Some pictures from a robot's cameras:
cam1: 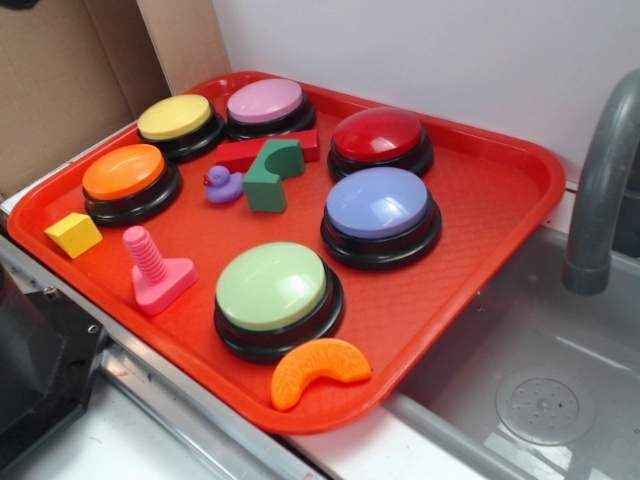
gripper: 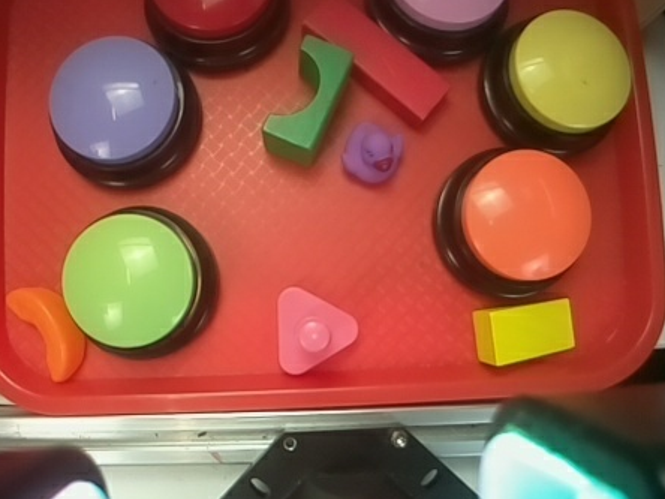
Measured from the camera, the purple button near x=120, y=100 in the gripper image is 10.7 inches away.
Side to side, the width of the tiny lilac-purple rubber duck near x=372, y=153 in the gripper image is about 1.3 inches.
